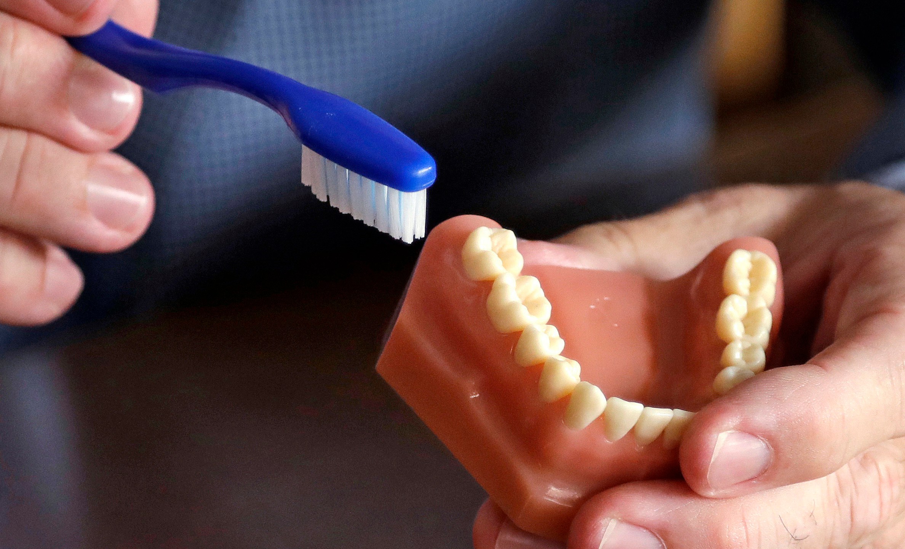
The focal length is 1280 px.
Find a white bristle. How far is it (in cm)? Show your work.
Pixel: (366, 198)
Edge pixels: (301, 166), (424, 227)
Size in the image = sqrt((424 - 301)**2 + (227 - 166)**2) = 137 px
Actual size ~ 2.7 cm
Depth = focal length * actual size / size in the image = 1280 * 2.7 / 137 = 25.2 cm
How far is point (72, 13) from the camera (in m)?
0.268
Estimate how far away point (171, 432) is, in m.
0.320
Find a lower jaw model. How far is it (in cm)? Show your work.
Pixel: (567, 360)
Edge pixels: (386, 379), (774, 335)
Size in the image = sqrt((774 - 386)**2 + (379 - 335)**2) = 390 px
Actual size ~ 7.8 cm
Depth = focal length * actual size / size in the image = 1280 * 7.8 / 390 = 25.6 cm
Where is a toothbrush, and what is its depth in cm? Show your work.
Pixel: (311, 113)
Edge pixels: (102, 26), (425, 198)
Size in the image = sqrt((425 - 102)**2 + (198 - 26)**2) = 366 px
Actual size ~ 7.1 cm
Depth = focal length * actual size / size in the image = 1280 * 7.1 / 366 = 24.8 cm
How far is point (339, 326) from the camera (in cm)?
36.1
